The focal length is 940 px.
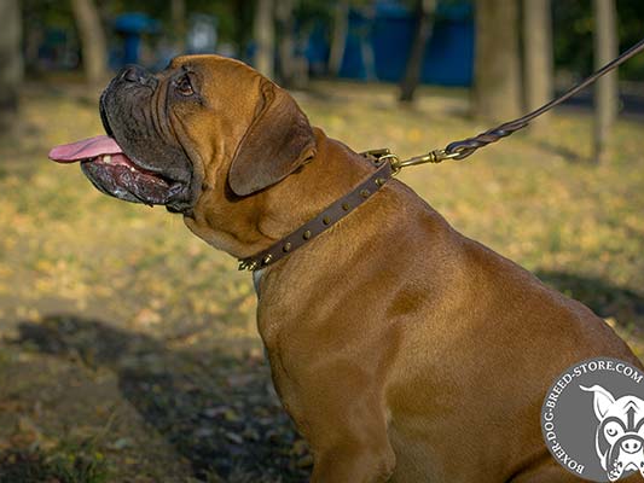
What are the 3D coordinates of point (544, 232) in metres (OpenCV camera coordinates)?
(2.56, -0.10, 10.80)

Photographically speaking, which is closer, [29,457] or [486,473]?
[486,473]

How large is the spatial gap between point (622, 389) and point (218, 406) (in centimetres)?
298

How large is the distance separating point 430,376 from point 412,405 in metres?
0.12

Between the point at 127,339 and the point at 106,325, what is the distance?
0.42 m

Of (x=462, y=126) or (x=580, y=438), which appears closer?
(x=580, y=438)

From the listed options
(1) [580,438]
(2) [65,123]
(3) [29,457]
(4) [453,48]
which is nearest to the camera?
(1) [580,438]

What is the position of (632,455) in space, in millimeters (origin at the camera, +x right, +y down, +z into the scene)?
(1090, 753, 3289)

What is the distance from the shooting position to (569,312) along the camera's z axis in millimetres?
3485

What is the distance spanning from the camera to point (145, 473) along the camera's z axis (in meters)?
4.86

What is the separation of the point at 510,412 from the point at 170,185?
1.58 m

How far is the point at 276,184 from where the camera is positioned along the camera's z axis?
3.52 m

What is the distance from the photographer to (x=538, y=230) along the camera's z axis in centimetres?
1090

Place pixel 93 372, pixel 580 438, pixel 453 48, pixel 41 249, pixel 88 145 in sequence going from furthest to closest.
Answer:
1. pixel 453 48
2. pixel 41 249
3. pixel 93 372
4. pixel 88 145
5. pixel 580 438

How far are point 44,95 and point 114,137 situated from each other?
19936 millimetres

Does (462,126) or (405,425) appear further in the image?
(462,126)

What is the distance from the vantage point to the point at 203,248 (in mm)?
9799

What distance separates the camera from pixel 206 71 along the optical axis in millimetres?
3675

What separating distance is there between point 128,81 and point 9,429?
2408 millimetres

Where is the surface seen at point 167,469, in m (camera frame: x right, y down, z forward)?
(-0.81, 1.20, 4.93)

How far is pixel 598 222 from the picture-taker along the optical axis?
11.4 metres

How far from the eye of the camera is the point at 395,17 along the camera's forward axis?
189 feet

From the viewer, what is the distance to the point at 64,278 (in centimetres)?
840
